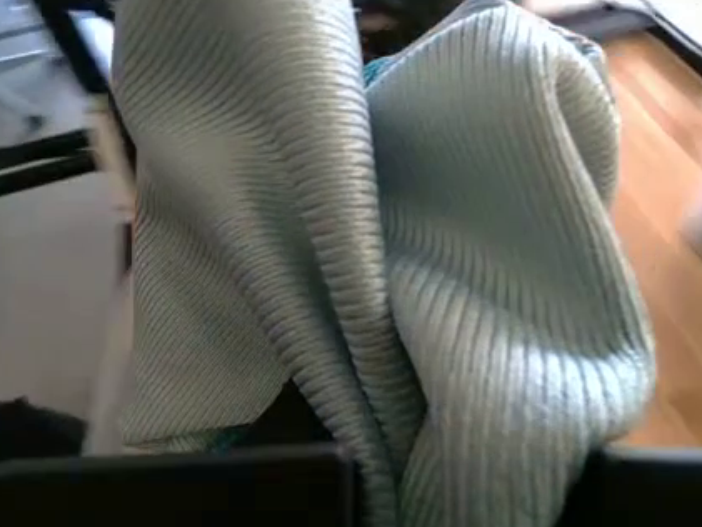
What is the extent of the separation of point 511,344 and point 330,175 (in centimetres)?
3.3

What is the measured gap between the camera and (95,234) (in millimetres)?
1722

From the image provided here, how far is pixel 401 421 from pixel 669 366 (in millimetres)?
486

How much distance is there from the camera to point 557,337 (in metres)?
0.07

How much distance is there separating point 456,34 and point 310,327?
48 mm

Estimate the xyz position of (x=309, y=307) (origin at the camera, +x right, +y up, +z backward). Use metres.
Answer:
(-0.006, -0.006, -0.078)

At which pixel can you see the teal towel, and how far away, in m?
(386, 409), 0.071 m

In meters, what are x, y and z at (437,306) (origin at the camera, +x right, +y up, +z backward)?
(0.011, -0.006, -0.071)

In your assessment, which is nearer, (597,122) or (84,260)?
(597,122)

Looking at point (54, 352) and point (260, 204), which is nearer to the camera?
point (260, 204)

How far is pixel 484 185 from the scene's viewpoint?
0.08 meters

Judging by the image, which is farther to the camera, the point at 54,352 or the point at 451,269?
the point at 54,352

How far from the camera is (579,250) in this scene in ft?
0.23

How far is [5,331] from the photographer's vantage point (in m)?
1.54

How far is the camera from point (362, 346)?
7.2cm

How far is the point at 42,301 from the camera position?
1.58m

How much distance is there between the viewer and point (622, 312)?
0.223 feet
